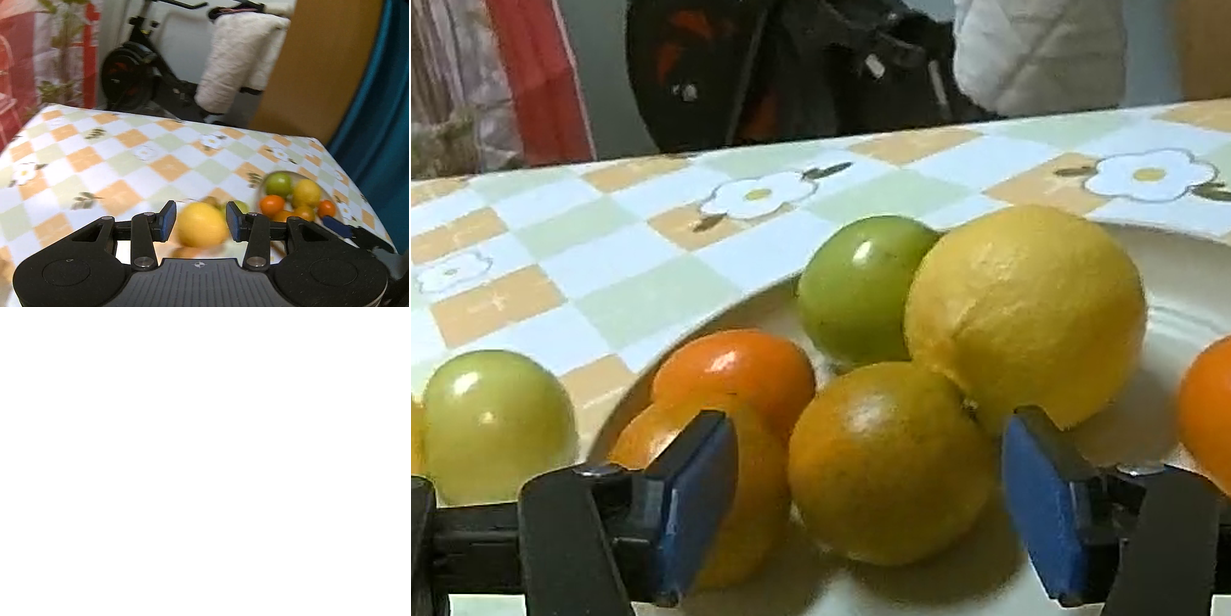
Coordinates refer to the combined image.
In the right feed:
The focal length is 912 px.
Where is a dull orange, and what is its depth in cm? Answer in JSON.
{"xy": [888, 460], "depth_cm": 17.4}
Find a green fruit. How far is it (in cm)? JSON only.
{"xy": [864, 284], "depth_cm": 24.4}
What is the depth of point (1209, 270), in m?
0.25
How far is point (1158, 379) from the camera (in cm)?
23.2
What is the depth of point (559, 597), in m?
0.07
